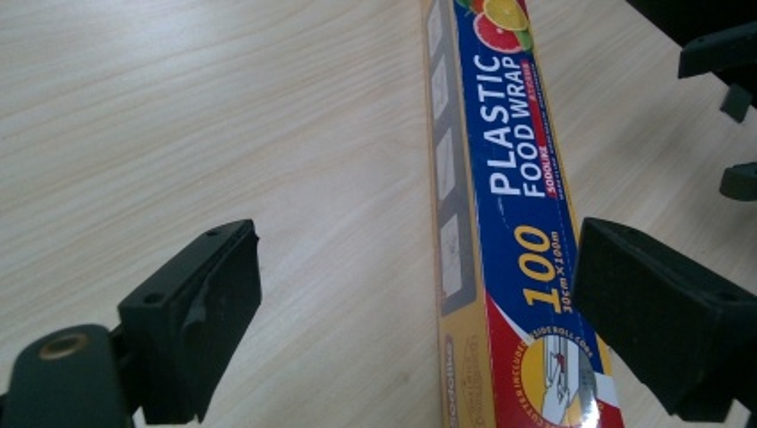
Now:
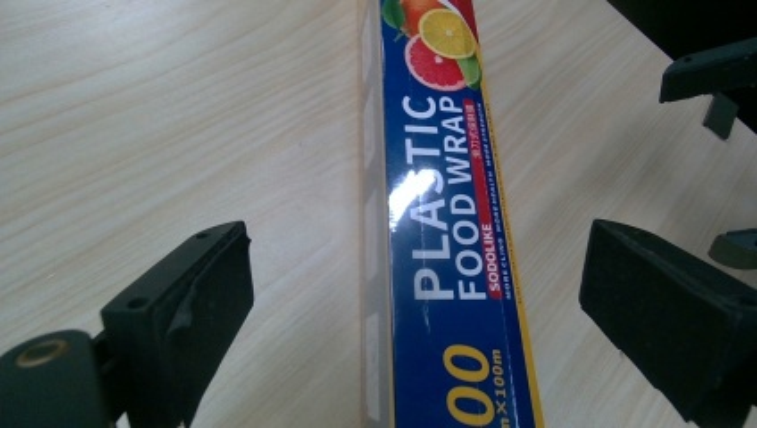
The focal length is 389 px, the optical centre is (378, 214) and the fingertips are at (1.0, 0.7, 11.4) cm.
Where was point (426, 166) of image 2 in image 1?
[494, 103]
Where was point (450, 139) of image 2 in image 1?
[512, 87]
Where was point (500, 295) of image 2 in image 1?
[555, 195]
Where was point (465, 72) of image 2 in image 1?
[520, 40]
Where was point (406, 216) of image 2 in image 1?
[480, 137]
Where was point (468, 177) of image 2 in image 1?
[527, 113]
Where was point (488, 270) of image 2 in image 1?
[545, 177]
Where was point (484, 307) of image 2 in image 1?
[544, 203]
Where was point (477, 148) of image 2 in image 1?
[533, 94]
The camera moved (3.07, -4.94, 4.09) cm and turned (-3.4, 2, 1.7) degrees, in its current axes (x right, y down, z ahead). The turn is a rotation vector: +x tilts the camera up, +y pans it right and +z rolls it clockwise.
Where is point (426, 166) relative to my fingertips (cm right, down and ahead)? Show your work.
In image 1: (494, 103)
Lens distortion: small
Without the rotation = (494, 103) rotated by (3.4, -2, -1.7) degrees = (478, 76)
Disparity in y = 76 - 166 = -90 px
Pixels from centre = 76 - 214 = -138 px
Depth = (focal length * move down - pixels from centre * move ahead) / disparity = (389 * (-4.94) - (-138) * 4.09) / (-90) = (-1921.66 - (-564.42)) / (-90) = -1357.24 / (-90) = 15.1 cm
Right of the camera = (x - centre x) * depth / focal length = (426 - 378) * 15.1 / 389 = 1.9 cm
Down from the camera = (y - centre y) * depth / focal length = (166 - 214) * 15.1 / 389 = -1.9 cm
Offset = (right, down, depth) - fingertips = (1.9, -1.9, 15.1) - (1.0, 0.7, 11.4) = (0.9, -2.6, 3.7) cm
Is that point where the fingertips would close? no
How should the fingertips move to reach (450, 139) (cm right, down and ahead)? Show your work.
In image 1: (512, 87)
Lens distortion: small
Without the rotation = (512, 87) rotated by (3.4, -2, -1.7) degrees = (496, 59)
Disparity in y = 59 - 139 = -80 px
Pixels from centre = 59 - 214 = -155 px
Depth = (focal length * move down - pixels from centre * move ahead) / disparity = (389 * (-4.94) - (-155) * 4.09) / (-80) = (-1921.66 - (-633.95)) / (-80) = -1287.71 / (-80) = 16.1 cm
Right of the camera = (x - centre x) * depth / focal length = (450 - 378) * 16.1 / 389 = 3.0 cm
Down from the camera = (y - centre y) * depth / focal length = (139 - 214) * 16.1 / 389 = -3.1 cm
Offset = (right, down, depth) - fingertips = (3.0, -3.1, 16.1) - (1.0, 0.7, 11.4) = (2.0, -3.8, 4.7) cm
Is that point where the fingertips would close? no
